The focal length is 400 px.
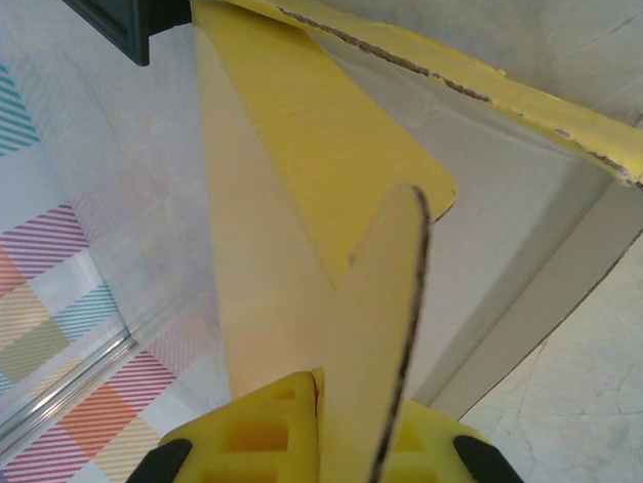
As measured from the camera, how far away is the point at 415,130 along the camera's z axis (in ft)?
0.472

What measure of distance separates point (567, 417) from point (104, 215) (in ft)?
1.376

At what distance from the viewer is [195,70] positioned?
0.196 meters

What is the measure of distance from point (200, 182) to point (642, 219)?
0.723ft

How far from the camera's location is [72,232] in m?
0.511

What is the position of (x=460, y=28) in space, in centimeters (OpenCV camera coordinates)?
(4.1, -6.2, 11.7)

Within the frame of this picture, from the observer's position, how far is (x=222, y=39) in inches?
5.34

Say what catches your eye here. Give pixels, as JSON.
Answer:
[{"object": "paper box", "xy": [299, 200]}]

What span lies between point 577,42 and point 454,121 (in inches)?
1.54

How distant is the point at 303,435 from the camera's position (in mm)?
65

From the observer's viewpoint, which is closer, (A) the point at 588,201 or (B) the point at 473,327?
(A) the point at 588,201

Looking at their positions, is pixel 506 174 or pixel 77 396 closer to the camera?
pixel 506 174

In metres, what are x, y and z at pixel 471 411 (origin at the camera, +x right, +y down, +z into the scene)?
(0.082, 0.094, 0.221)

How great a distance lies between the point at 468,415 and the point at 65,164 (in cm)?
41.4

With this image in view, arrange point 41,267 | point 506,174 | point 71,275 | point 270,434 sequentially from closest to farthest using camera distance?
point 270,434 → point 506,174 → point 41,267 → point 71,275

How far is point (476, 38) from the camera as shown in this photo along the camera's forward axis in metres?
0.116

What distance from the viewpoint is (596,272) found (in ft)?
0.440

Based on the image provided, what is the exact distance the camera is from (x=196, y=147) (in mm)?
235
